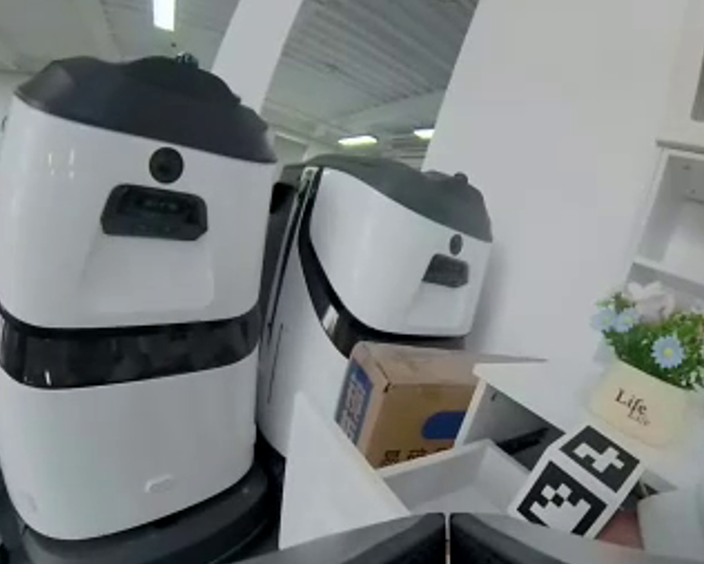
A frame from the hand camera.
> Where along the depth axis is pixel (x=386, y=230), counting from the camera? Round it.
Looks like 76 cm.
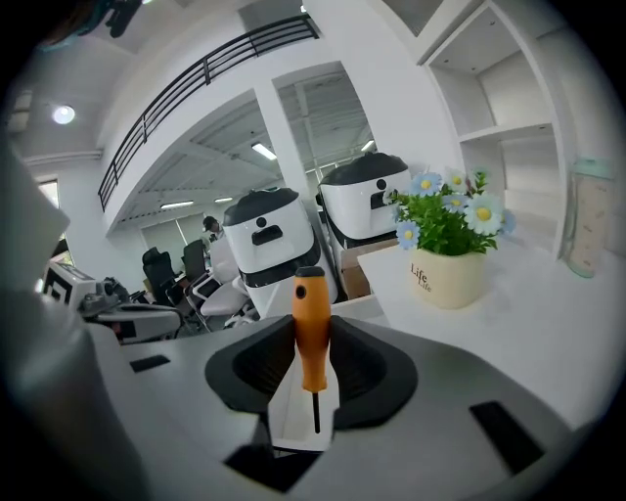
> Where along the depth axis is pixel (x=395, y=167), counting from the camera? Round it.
Looks like 64 cm.
